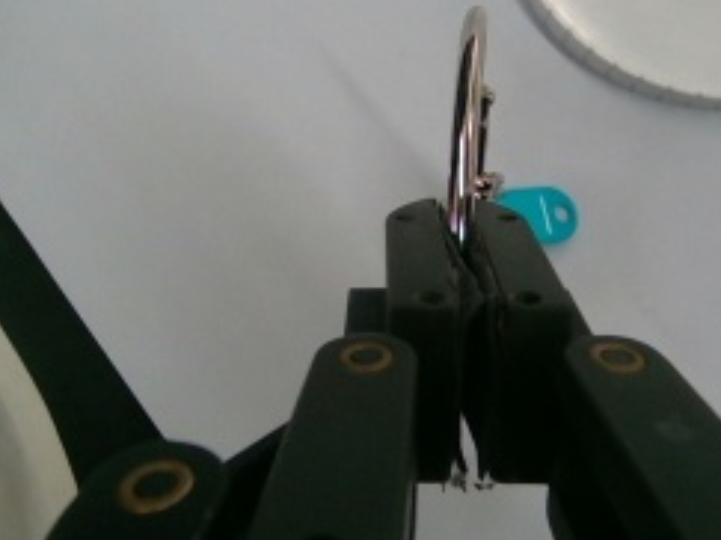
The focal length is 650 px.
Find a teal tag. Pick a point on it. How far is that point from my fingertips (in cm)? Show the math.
Where the fingertips would meet: pixel (447, 253), depth ≈ 11.2 cm
Teal tag: pixel (544, 206), depth ≈ 23.6 cm
Ahead = object depth - fingertip depth = 23.6 - 11.2 = 12.4 cm
Right of the fingertips ≈ 4.5 cm
Down from the fingertips ≈ -1.0 cm
Total distance = sqrt(ahead^2 + right^2 + down^2) = sqrt(12.4^2 + 4.5^2 + (-1.0)^2) = 13.2 cm
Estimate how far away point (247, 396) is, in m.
0.26
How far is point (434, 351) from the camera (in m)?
0.08
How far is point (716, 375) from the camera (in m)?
0.23
